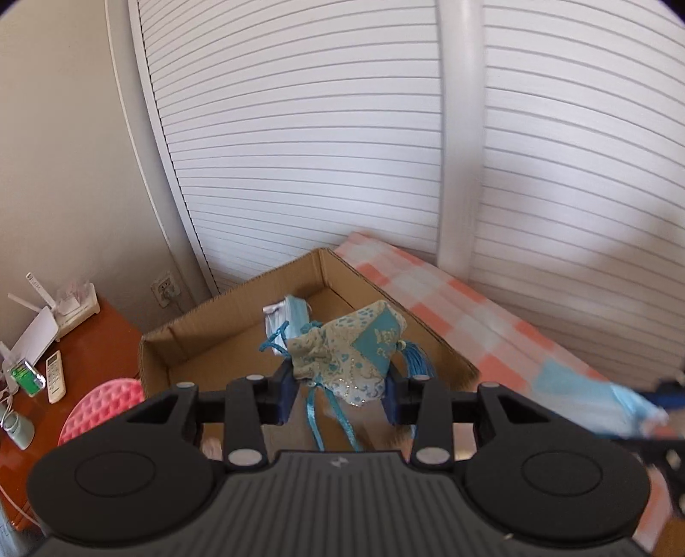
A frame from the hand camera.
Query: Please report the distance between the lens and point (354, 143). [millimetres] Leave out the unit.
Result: 452
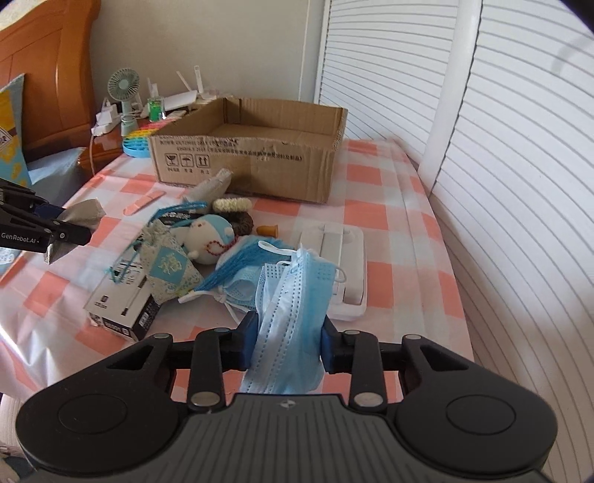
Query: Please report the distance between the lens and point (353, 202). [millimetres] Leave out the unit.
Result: 361
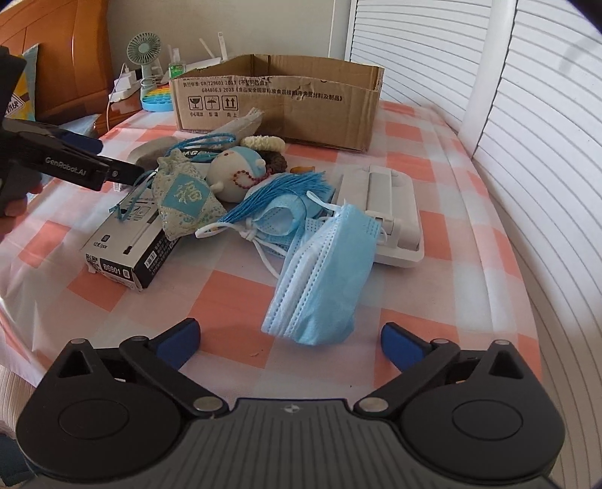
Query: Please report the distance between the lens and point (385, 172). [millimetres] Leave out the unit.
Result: 231
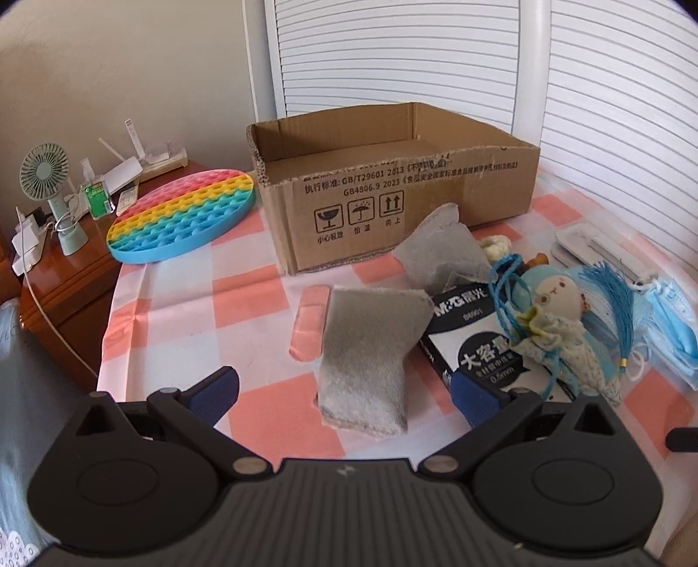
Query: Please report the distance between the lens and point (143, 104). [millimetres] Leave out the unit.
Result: 625
